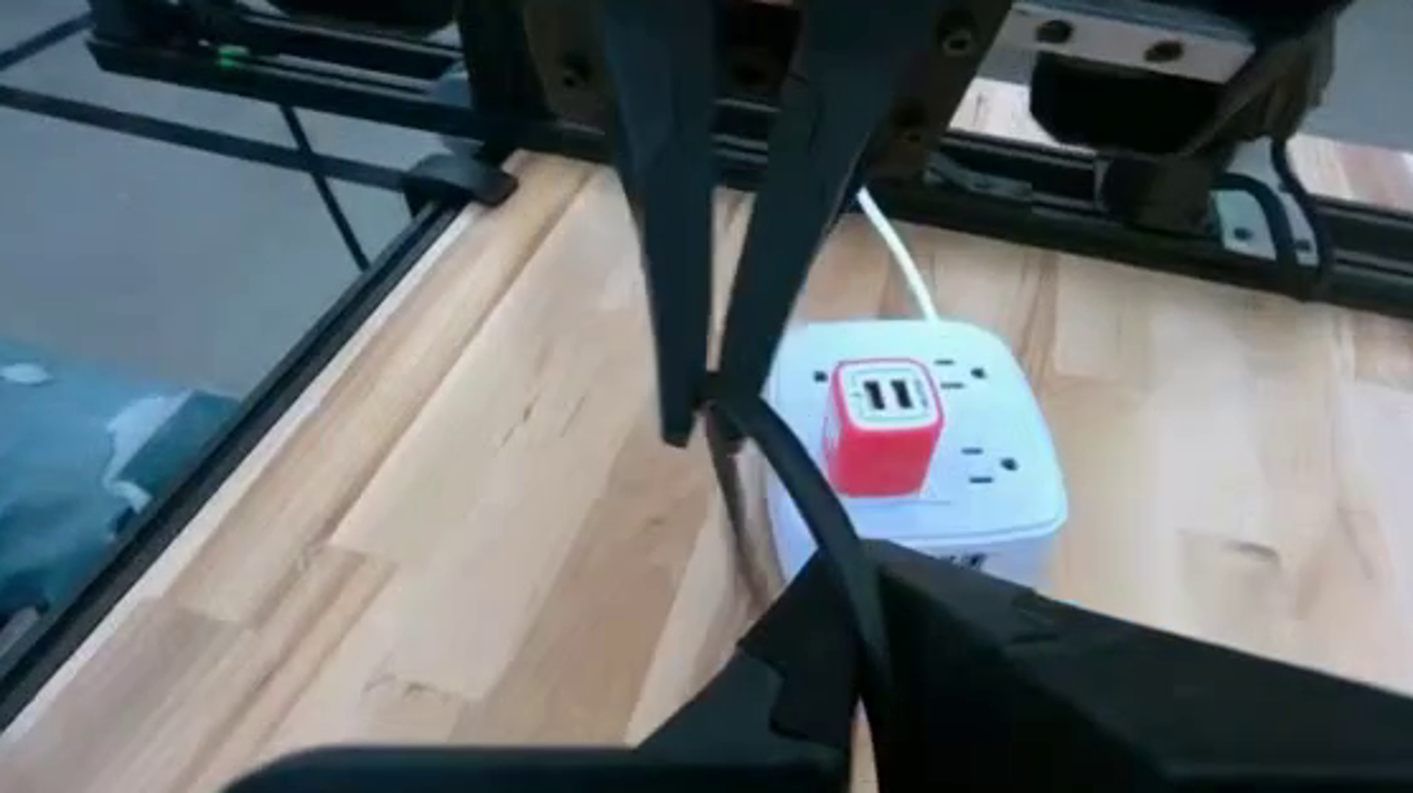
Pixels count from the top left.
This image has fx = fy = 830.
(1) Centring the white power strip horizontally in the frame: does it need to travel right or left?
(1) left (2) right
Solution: 1
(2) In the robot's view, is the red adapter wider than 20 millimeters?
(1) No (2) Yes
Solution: 2
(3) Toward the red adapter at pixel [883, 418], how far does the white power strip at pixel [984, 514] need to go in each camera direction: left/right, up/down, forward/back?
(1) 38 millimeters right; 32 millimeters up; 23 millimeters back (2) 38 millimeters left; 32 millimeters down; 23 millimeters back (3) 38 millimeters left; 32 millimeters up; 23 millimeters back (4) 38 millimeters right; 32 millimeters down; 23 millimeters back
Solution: 3
